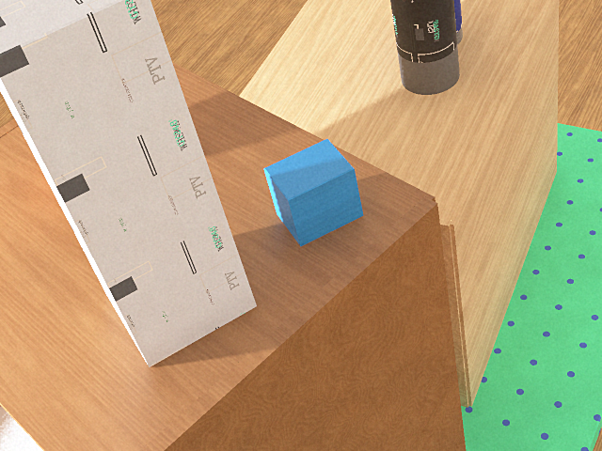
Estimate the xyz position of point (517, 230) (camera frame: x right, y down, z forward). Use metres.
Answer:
(0.249, 0.006, 1.057)

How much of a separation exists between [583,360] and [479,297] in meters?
0.17

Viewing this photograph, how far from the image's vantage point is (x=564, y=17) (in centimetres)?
270.8

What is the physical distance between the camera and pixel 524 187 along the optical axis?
1048mm

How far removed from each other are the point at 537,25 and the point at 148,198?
65.1 centimetres

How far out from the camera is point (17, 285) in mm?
586

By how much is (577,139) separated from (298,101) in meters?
0.48

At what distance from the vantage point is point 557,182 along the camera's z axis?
1.21 meters

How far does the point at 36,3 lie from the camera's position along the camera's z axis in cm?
39.5

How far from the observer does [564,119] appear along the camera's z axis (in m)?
2.40

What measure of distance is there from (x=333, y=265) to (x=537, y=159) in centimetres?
60.9

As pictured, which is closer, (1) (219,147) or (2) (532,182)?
(1) (219,147)

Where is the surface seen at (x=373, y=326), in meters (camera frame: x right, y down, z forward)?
(0.046, 0.063, 0.576)

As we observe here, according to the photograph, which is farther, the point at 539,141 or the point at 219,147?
the point at 539,141

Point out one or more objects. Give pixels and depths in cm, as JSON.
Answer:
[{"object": "block", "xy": [314, 192], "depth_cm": 54.0}]

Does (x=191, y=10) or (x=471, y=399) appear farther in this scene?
(x=191, y=10)

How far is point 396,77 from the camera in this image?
96.0cm

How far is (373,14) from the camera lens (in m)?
1.05
